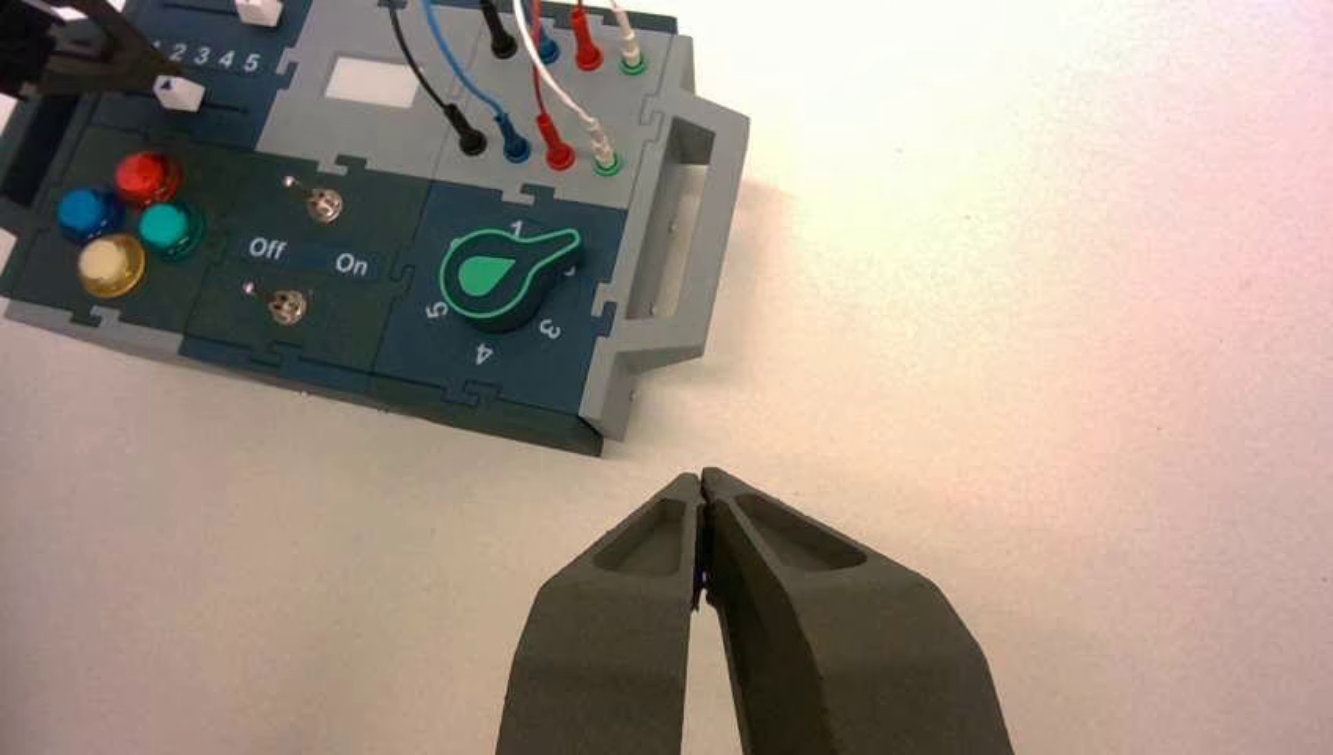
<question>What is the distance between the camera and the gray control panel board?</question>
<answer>323mm</answer>
